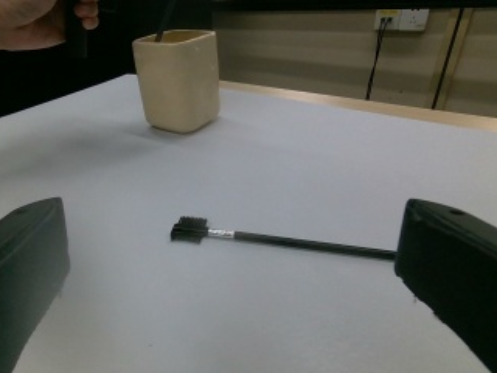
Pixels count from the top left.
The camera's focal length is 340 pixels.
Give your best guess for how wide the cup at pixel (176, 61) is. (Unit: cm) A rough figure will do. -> 10 centimeters
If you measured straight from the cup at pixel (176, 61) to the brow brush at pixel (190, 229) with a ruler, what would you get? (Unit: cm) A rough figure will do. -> 20 centimeters
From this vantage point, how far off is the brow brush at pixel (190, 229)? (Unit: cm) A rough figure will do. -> 27 centimeters
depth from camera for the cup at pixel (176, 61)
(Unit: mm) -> 373 millimeters
